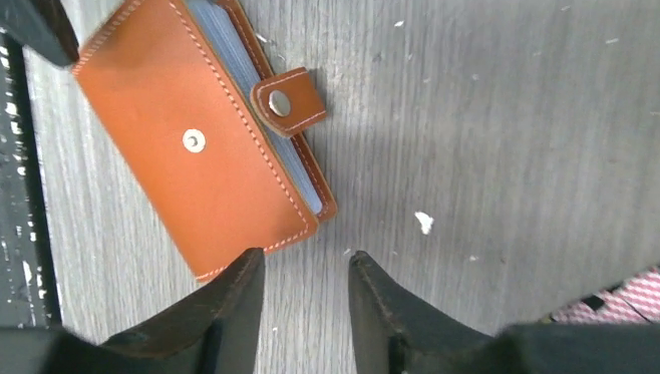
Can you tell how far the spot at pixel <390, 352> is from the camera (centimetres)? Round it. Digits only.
7
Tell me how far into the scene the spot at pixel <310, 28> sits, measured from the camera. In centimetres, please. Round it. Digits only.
18
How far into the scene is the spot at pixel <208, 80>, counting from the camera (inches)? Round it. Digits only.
6
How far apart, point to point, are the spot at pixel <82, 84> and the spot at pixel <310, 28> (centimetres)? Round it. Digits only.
9
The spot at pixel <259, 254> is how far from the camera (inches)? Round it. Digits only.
6
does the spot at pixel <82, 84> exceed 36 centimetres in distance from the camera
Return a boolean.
false
